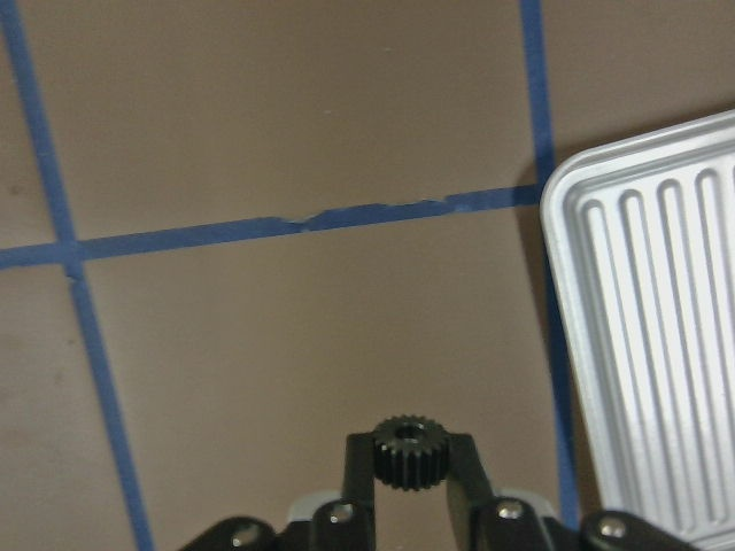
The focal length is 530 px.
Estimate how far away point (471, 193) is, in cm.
26.7
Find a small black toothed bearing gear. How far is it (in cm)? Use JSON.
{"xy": [409, 442], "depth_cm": 14.6}
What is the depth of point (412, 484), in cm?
14.4
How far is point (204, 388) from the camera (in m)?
0.281
